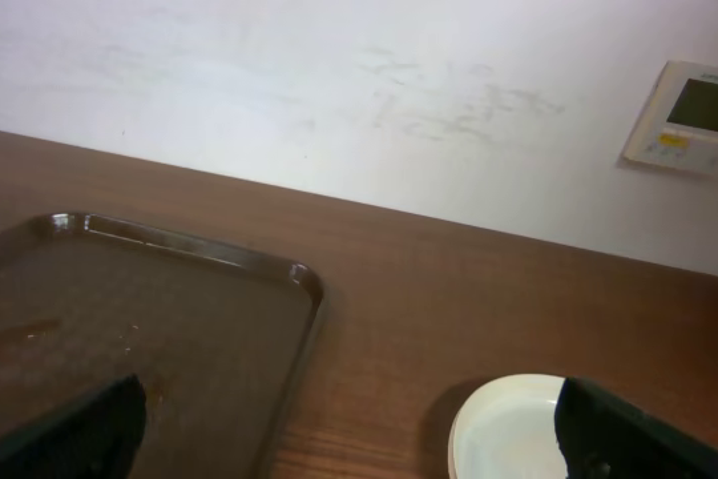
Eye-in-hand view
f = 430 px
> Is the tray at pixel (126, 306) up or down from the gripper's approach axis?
down
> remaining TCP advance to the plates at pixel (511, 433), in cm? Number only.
15.2
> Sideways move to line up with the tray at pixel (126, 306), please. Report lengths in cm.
18.7 left
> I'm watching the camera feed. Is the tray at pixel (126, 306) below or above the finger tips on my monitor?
above
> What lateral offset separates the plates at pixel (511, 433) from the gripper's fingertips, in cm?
11.6 right
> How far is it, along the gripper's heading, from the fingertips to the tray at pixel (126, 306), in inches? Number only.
9.1
